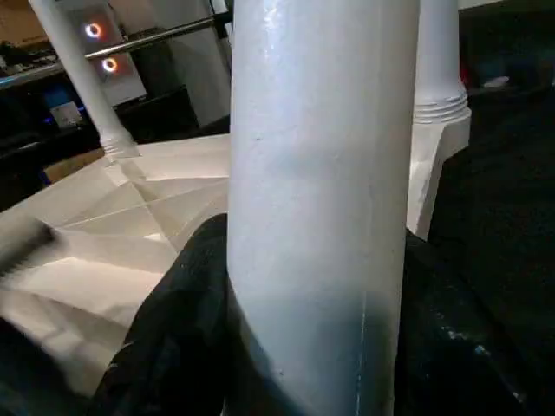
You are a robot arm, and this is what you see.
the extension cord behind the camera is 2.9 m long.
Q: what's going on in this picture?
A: a white plastic piece of furniture seems to be lying upside down with its legs sticking up, and one leg is right up close between dark gripper fingers.
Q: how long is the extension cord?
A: 2.9 m
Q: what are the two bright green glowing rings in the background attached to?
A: the rings aren't green, they glow orange-red and white on a pale panel.
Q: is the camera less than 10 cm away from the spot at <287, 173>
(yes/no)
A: Yes
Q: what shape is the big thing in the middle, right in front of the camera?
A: it's a long, rounded cylinder.
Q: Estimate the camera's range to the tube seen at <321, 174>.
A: About 6.2 cm
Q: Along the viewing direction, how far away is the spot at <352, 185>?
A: About 6.3 cm
